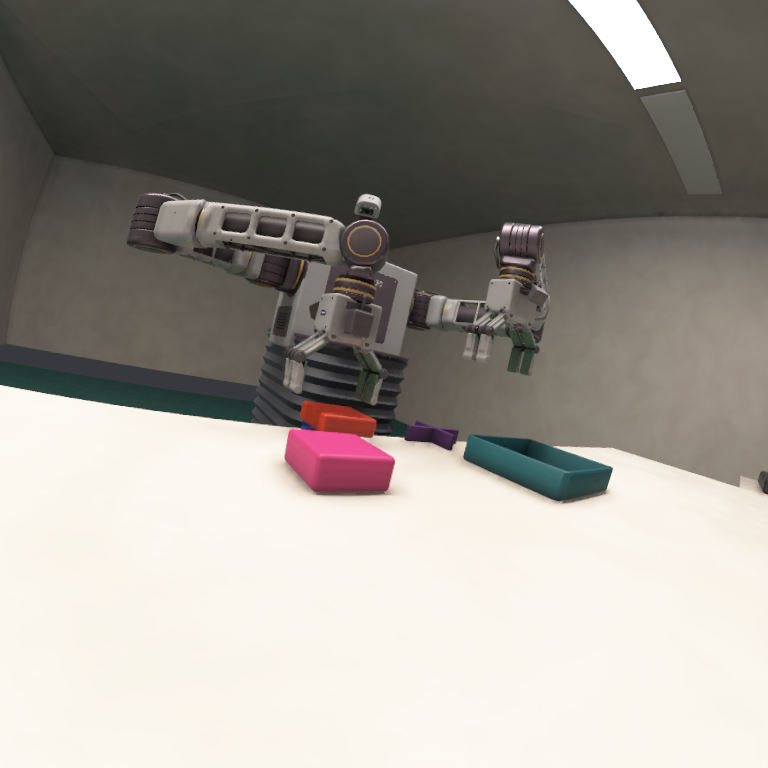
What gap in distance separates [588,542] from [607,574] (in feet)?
0.240

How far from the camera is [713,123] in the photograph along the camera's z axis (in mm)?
1405

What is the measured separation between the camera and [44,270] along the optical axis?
3919mm

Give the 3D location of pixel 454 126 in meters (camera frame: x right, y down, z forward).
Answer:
(0.625, -2.285, 2.733)

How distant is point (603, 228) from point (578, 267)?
0.573 m

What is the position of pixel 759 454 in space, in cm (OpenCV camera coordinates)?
(316.9, 59.5, 197.2)

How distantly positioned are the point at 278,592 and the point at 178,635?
6.6 centimetres

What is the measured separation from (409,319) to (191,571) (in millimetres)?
1032

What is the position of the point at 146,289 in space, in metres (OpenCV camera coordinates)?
(-3.767, -1.499, 4.976)

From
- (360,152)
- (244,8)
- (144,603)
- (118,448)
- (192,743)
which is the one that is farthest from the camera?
(360,152)

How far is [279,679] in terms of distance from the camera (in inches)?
4.58

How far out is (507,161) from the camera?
3.072 metres

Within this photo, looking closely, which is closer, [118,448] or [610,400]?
[118,448]

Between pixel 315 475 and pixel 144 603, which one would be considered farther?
pixel 315 475

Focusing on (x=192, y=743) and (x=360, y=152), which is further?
(x=360, y=152)

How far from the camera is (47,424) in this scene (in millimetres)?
275

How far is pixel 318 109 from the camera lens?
2.809 metres

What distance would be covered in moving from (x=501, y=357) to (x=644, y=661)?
4688 millimetres

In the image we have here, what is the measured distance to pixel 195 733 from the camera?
0.076 meters

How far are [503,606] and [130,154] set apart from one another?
6.272 meters

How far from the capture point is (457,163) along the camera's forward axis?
3.378 m

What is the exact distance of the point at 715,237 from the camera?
2417mm

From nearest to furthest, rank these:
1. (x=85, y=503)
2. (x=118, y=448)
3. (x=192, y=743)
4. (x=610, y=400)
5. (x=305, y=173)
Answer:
(x=192, y=743) < (x=85, y=503) < (x=118, y=448) < (x=610, y=400) < (x=305, y=173)
